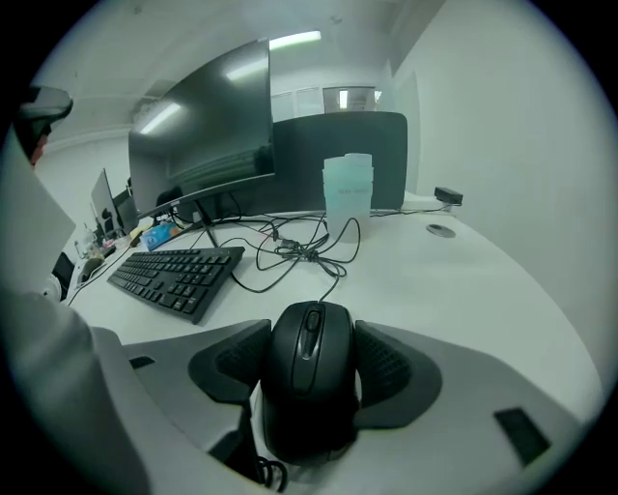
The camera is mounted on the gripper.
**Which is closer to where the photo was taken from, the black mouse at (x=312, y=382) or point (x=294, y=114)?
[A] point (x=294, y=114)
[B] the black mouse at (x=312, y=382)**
B

